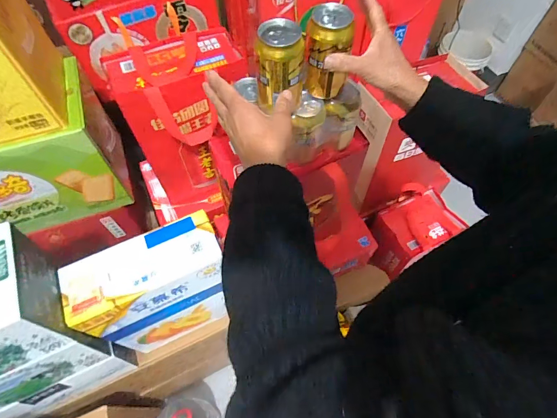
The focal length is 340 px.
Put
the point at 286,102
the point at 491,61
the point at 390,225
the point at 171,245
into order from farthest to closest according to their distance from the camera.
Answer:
the point at 491,61 → the point at 390,225 → the point at 171,245 → the point at 286,102

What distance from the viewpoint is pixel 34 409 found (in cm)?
70.8

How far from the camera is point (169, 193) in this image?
102.3cm

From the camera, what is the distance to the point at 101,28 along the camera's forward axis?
911 millimetres

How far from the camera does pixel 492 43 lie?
1849 mm

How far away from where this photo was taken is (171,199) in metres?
1.037

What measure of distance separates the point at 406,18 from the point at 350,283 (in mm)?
755

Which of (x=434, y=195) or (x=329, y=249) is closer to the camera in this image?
(x=329, y=249)

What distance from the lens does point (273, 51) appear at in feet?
1.367

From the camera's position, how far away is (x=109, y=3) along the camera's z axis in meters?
0.876

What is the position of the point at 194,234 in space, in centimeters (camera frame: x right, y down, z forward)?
(-15.0, 4.6, 61.5)

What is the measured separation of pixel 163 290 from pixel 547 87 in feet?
7.458

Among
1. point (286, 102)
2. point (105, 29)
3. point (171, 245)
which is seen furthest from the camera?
point (105, 29)

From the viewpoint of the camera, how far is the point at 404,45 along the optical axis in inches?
38.81

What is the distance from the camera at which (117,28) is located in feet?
3.043

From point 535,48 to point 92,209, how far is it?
2126mm

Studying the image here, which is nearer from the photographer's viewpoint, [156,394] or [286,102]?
[286,102]

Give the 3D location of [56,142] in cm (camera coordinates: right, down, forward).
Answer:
(-43.6, -13.0, 68.3)

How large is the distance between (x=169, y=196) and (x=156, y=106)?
367mm

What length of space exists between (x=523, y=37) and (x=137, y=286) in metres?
2.203

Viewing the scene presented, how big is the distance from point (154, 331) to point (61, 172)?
15.60 inches

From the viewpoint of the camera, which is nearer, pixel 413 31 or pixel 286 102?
pixel 286 102

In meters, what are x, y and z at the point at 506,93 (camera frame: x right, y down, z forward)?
(1.318, -0.667, 1.968)
